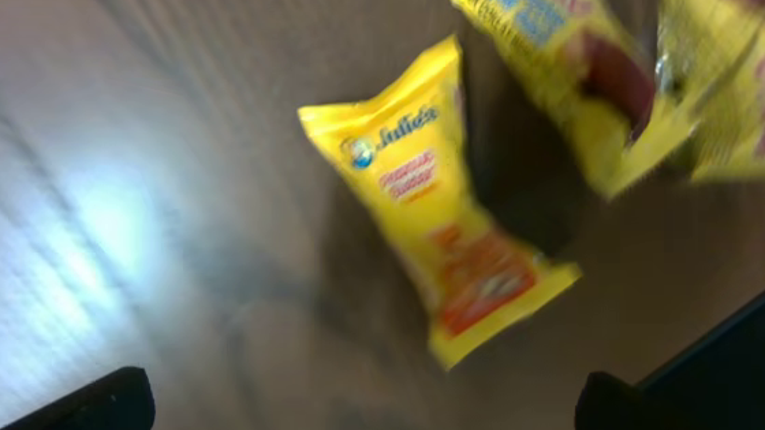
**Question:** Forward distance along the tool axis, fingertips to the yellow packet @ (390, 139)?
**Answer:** 90 mm

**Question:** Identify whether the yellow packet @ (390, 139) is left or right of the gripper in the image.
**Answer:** right

